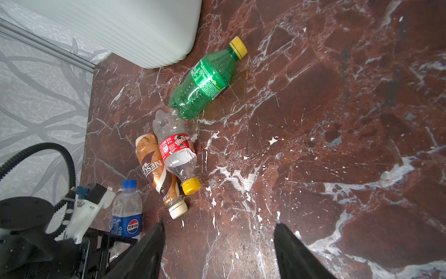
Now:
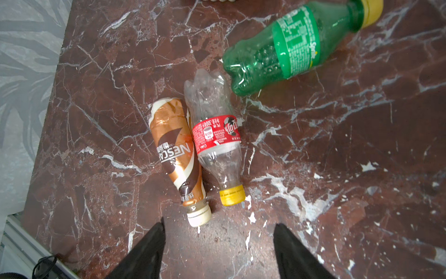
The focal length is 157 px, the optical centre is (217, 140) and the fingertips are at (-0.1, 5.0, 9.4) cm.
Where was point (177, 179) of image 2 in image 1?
[156, 185]
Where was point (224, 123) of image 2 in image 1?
[174, 139]
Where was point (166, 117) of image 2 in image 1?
[143, 146]
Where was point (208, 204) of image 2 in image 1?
[184, 200]
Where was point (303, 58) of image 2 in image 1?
[209, 86]
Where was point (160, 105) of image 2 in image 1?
[139, 140]
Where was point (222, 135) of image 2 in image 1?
[173, 147]
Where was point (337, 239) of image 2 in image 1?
[266, 199]
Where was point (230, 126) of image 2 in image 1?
[178, 140]
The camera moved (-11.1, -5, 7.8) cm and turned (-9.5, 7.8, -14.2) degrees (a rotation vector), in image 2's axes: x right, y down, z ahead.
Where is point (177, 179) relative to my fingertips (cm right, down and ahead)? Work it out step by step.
Same point in image 1: (156, 185)
Lens distortion: small
With the camera's turn undone = (156, 185) rotated by (9.5, -7.8, 14.2) degrees = (125, 141)
Shift in x = 125 - 177 = -52 px
Pixels from centre = 125 - 217 = -92 px
Depth = (focal length * move right - pixels from centre * move ahead) / shift = (157 * (-11.1) - (-92) * 7.8) / (-52) = (-1742.7 - (-717.6)) / (-52) = -1025.1 / (-52) = 19.7 cm
Right of the camera: about -5.0 cm
Down from the camera: about 4.5 cm
From the fingertips = (right, down, depth) - fingertips = (-5.0, 4.5, 19.7) - (-0.1, 5.0, 9.4) = (-4.9, -0.5, 10.3) cm
If I closed now, would that point be between the fingertips? no
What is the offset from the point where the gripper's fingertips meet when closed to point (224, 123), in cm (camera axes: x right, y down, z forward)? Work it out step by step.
Same point in image 1: (174, 139)
Lens distortion: small
With the camera's turn undone = (174, 139) rotated by (9.5, -7.8, 14.2) degrees = (154, 98)
Shift in x = 154 - 224 = -70 px
Pixels from centre = 154 - 217 = -63 px
Depth = (focal length * move right - pixels from centre * move ahead) / shift = (157 * (-11.1) - (-63) * 7.8) / (-70) = (-1742.7 - (-491.4)) / (-70) = -1251.3 / (-70) = 17.9 cm
Right of the camera = (x - centre x) * depth / focal length = (224 - 217) * 17.9 / 157 = 0.8 cm
Down from the camera = (y - centre y) * depth / focal length = (123 - 140) * 17.9 / 157 = -1.9 cm
From the fingertips = (right, down, depth) - fingertips = (0.8, -1.9, 17.9) - (-0.1, 5.0, 9.4) = (0.9, -6.9, 8.5) cm
If I closed now, would that point be between the fingertips? no
